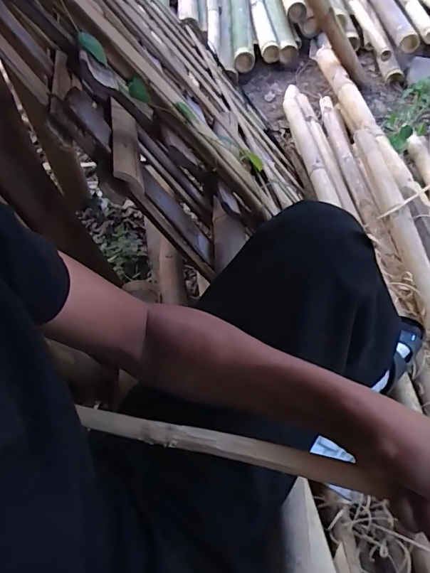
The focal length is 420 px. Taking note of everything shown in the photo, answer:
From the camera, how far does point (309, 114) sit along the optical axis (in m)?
1.339

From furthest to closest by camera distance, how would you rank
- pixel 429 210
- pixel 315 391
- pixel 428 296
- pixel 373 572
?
pixel 429 210
pixel 428 296
pixel 373 572
pixel 315 391

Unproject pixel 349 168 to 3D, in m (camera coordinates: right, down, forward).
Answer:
(0.385, -0.336, 1.195)

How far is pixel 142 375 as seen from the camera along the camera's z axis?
38.2 centimetres

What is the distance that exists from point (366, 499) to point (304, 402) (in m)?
0.457

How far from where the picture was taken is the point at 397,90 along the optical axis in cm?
160.8

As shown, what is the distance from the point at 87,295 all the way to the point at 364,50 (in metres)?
1.841

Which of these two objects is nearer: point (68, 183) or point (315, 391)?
point (315, 391)

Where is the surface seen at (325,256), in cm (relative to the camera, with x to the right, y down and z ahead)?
(10.4, -2.8, 39.3)

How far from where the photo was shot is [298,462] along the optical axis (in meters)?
0.320

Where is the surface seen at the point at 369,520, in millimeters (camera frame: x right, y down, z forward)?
(237, 361, 644)

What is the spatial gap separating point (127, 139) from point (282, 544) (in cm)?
51.3

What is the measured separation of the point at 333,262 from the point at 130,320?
0.633ft

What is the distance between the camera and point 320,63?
5.627ft

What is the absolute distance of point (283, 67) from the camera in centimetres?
173.4

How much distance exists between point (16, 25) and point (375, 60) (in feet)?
5.044

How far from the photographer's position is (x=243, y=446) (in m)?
0.337

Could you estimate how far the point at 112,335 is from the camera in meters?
0.344

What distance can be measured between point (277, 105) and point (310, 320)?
1.494m

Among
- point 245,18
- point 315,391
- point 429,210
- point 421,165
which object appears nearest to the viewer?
point 315,391

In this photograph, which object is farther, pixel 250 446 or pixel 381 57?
pixel 381 57

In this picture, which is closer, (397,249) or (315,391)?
(315,391)

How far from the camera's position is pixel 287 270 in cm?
41.6
